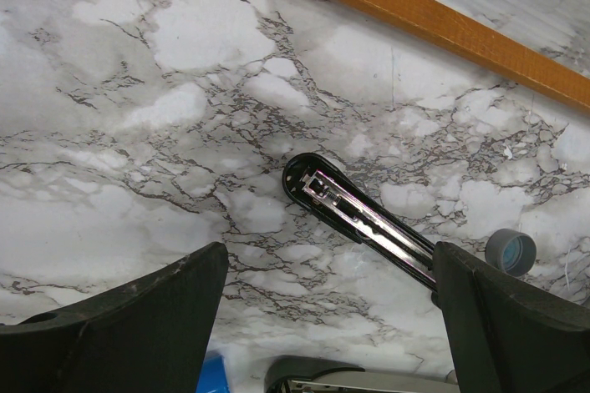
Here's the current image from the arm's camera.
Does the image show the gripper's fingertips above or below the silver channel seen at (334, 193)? In the image, the gripper's fingertips are below the silver channel seen at (334, 193).
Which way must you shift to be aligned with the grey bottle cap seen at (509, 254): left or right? Looks like right.
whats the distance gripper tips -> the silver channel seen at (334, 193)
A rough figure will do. Distance is 6 centimeters.
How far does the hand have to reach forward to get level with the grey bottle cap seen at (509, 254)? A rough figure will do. Approx. 5 centimeters.
